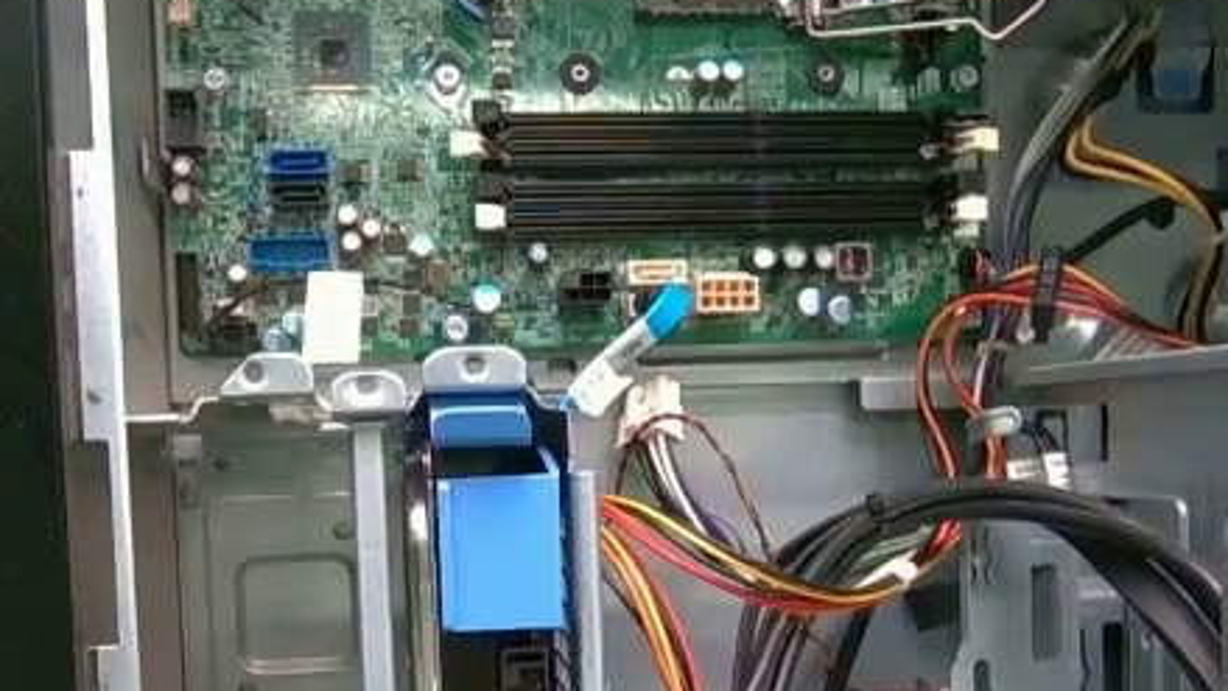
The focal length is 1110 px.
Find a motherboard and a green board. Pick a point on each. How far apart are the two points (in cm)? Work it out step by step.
Motherboard: pixel (493, 68), depth ≈ 32.4 cm
Green board: pixel (250, 51), depth ≈ 31.7 cm
Difference in the image plane ≈ 7.0 cm
Depth difference = 32.4 - 31.7 = 0.7 cm
Straight-line distance = sqrt(difference in the image plane^2 + depth difference^2) = sqrt(7.0^2 + 0.7^2) = 7.0 cm
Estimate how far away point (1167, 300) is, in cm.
35.7
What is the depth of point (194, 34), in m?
0.315
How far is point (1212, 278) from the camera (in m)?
0.309
